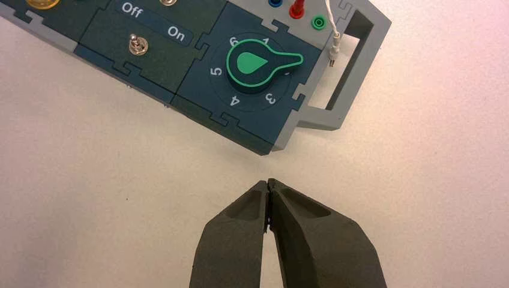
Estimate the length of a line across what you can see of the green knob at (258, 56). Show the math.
True size ≈ 4.0 cm
Endpoints: (246, 39), (273, 78)
Size in the image = sqrt((273 - 246)^2 + (78 - 39)^2) = 47 px
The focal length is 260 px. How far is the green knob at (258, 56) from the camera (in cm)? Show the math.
Depth = focal length * true size / size in the image = 260 * 4.0 / 47 = 22.1 cm
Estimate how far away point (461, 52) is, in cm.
33.1
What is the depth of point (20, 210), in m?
0.303
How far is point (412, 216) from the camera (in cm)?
31.7
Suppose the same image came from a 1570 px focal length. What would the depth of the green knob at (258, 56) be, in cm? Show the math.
Depth = focal length * true size / size in the image = 1570 * 4.0 / 47 = 133.6 cm
